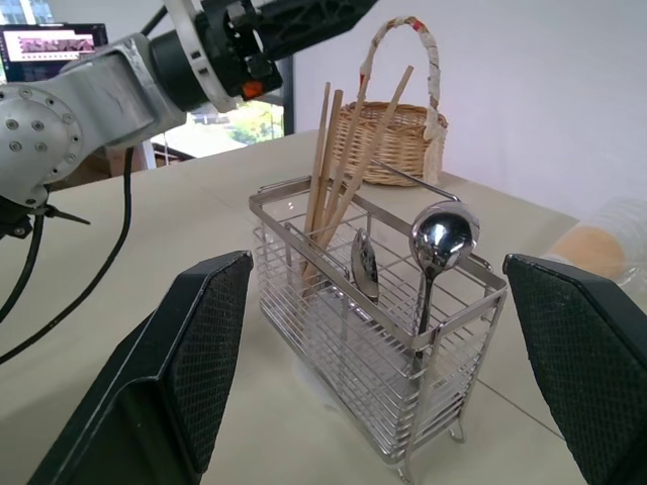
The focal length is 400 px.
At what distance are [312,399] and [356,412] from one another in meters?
0.04

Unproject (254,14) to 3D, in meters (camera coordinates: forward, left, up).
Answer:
(0.208, 0.034, 0.120)

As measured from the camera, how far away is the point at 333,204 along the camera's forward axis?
0.36m

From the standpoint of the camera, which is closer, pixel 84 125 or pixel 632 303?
pixel 632 303

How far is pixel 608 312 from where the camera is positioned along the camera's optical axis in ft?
0.22

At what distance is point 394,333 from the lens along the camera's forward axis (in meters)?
0.22

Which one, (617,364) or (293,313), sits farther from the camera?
(293,313)

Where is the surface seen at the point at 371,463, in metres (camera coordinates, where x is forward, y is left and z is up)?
(0.281, -0.038, -0.157)

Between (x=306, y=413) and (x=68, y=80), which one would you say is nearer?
(x=68, y=80)

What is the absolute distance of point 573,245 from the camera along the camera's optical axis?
1.437 feet

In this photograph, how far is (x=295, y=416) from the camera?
31.5cm

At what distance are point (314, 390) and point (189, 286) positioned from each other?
0.29 m

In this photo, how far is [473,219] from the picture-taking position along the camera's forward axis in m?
0.27

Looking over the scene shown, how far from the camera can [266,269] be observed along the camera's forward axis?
373 mm

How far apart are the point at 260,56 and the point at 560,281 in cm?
20.2

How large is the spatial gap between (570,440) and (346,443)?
250mm

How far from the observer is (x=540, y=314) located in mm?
85
